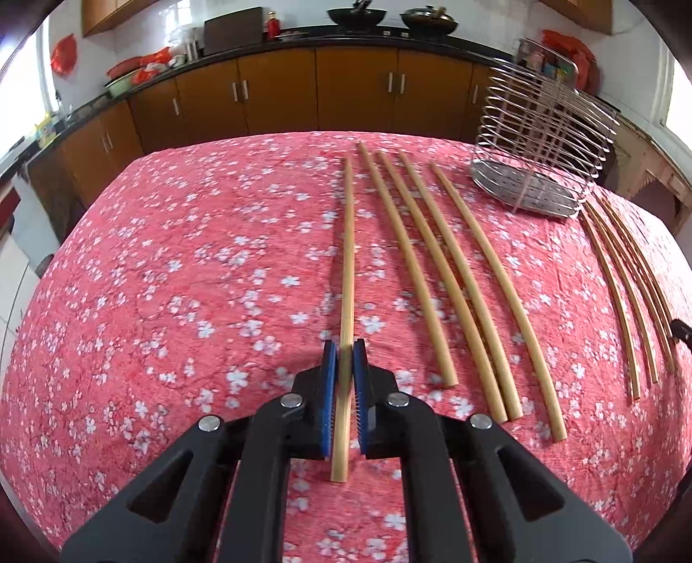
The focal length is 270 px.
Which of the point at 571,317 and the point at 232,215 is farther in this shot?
the point at 232,215

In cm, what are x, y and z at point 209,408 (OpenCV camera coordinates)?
(-6.8, 6.3, 11.0)

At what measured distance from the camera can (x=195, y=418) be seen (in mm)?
106

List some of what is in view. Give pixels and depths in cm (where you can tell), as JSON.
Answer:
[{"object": "wire utensil rack", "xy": [540, 143]}, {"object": "desk", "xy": [173, 268], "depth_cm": 16.5}]

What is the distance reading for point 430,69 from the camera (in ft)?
3.017

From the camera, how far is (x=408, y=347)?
0.133 m

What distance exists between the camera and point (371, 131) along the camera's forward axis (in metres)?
1.223

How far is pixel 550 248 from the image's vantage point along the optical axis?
18.2 cm

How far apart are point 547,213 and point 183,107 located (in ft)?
5.306

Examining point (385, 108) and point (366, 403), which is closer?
point (366, 403)

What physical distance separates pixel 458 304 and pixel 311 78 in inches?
51.45

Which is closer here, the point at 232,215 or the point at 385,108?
the point at 232,215

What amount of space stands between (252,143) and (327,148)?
0.100 meters

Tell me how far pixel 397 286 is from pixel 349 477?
10.8 centimetres

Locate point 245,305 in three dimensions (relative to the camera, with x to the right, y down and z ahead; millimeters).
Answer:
(-59, 14, 148)

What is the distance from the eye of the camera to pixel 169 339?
5.18 inches

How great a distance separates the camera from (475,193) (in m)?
0.225

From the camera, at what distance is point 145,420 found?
0.328 ft
